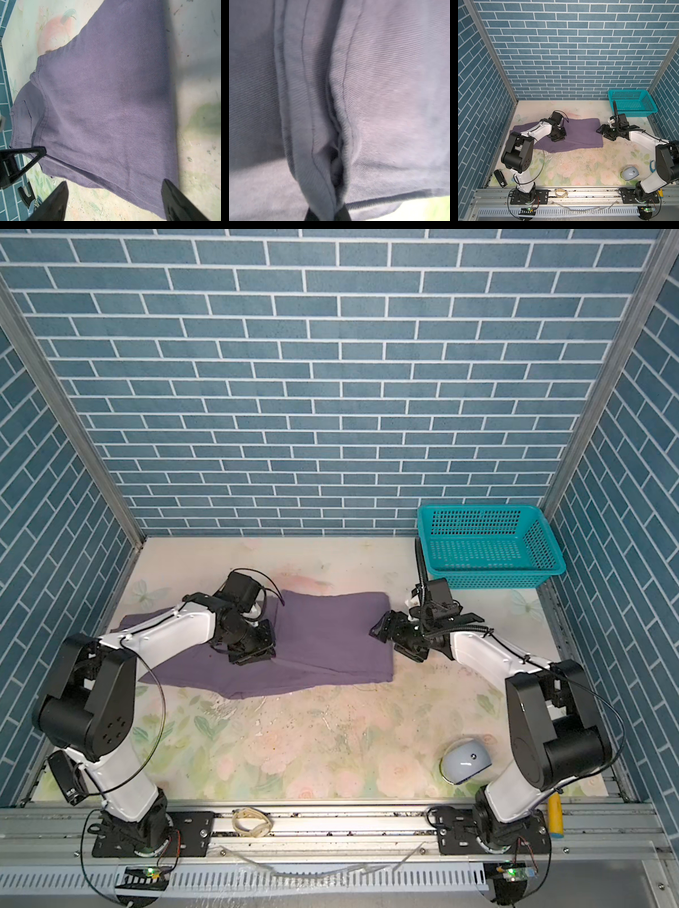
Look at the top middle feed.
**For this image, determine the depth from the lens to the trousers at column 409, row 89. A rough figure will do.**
Around 11 cm.

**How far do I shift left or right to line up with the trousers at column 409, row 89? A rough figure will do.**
7 cm to the right.

